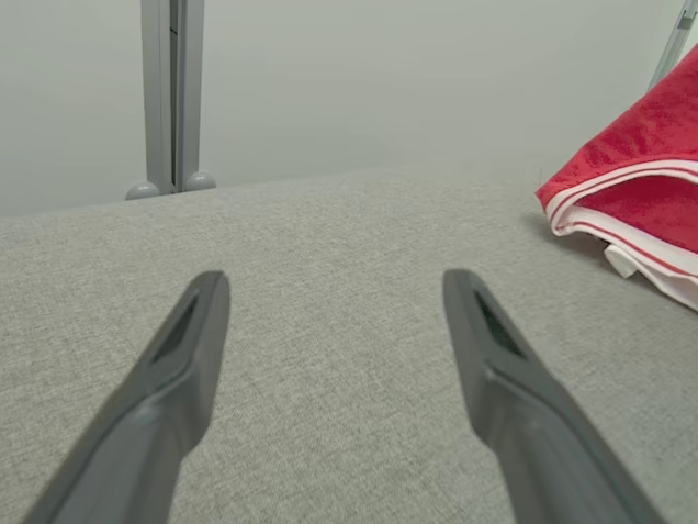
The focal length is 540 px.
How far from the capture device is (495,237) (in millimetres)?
348

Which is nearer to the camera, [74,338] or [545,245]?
[74,338]

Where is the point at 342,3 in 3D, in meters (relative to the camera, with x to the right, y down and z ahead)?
(-0.008, -0.320, 0.644)

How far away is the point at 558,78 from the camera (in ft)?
2.987

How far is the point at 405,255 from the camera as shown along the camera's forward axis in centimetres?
30.9

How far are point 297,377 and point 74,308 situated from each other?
103 millimetres

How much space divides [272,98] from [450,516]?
1.917 ft

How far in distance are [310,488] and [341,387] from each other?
45 millimetres

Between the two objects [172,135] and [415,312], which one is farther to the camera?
[172,135]

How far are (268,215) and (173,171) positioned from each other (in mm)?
358

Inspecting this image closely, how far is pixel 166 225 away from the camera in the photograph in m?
0.315

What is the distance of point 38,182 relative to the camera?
0.550m

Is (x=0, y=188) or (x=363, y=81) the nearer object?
(x=0, y=188)

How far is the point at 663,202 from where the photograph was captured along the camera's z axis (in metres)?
0.329

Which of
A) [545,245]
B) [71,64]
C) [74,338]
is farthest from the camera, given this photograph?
[71,64]

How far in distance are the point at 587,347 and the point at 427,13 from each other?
0.588 meters

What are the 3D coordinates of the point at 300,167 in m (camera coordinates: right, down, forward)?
(-0.069, -0.132, 0.751)

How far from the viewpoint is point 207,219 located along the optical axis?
1.079ft

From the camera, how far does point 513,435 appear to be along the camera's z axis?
0.075 meters

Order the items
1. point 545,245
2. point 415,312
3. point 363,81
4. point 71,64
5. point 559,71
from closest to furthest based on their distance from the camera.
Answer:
point 415,312
point 545,245
point 71,64
point 363,81
point 559,71

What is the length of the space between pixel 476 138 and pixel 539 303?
661mm

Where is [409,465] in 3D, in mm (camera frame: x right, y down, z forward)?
(21, 69, 190)

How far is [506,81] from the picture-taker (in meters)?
0.858
